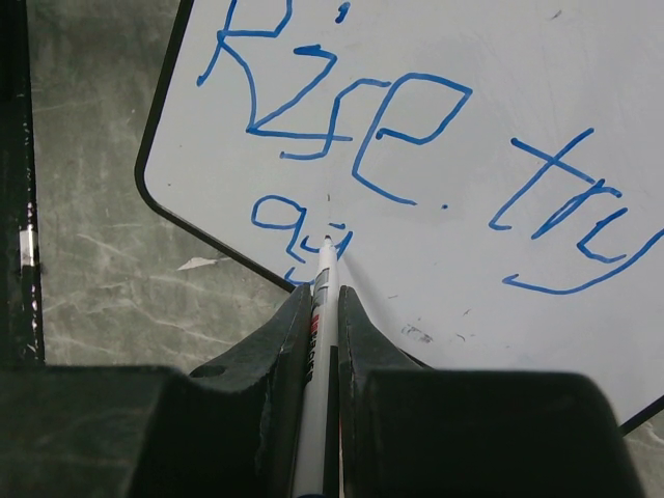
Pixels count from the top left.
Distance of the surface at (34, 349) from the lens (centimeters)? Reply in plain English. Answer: The z-distance from the camera to the surface at (34, 349) is 27.4 cm.
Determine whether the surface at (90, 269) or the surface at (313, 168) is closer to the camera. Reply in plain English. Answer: Between the surface at (90, 269) and the surface at (313, 168), the one closer to the camera is the surface at (313, 168).
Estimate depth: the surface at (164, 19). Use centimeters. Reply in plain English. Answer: The surface at (164, 19) sits 31.0 cm from the camera.
